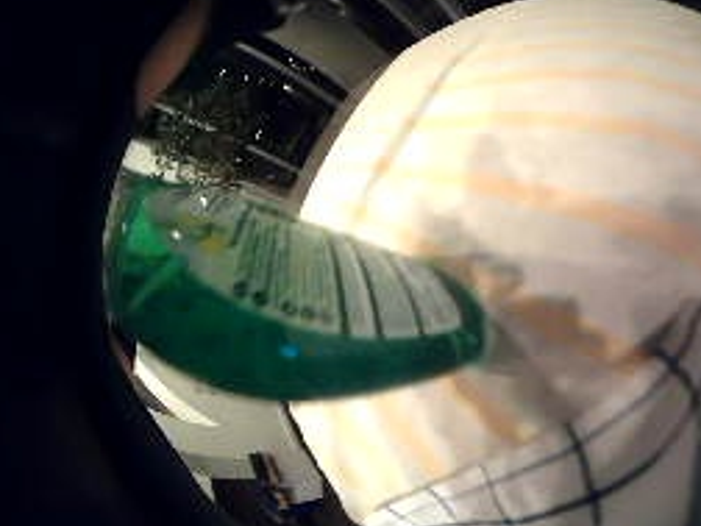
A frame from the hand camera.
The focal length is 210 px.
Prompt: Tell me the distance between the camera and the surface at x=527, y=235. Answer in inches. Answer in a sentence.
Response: The camera is 3.2 in from the surface at x=527, y=235.

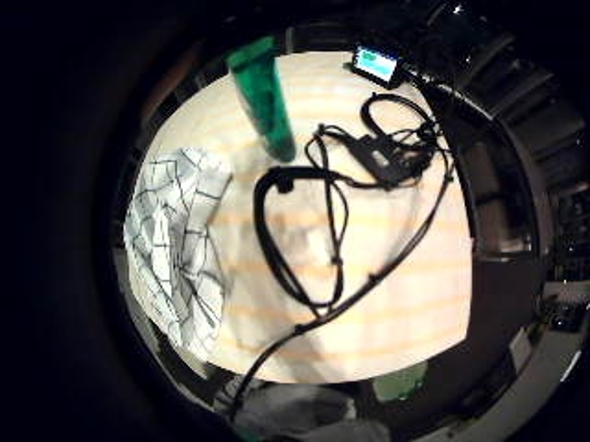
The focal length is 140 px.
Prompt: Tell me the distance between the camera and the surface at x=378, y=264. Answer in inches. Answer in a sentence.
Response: The camera is 6.9 in from the surface at x=378, y=264.

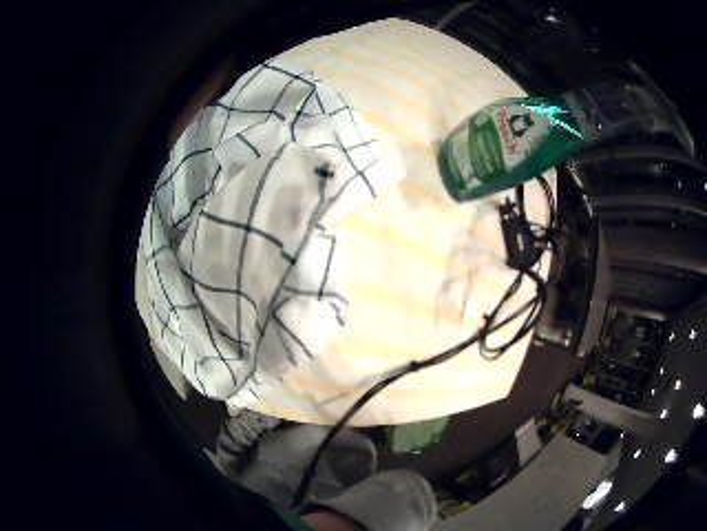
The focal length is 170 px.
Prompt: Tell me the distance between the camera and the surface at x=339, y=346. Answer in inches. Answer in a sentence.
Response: The camera is 7.0 in from the surface at x=339, y=346.

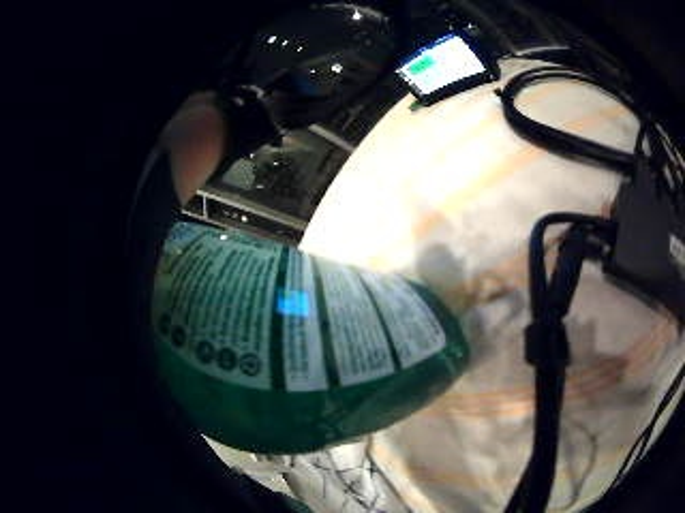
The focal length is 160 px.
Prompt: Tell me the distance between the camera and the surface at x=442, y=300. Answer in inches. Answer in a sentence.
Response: The camera is 4.4 in from the surface at x=442, y=300.

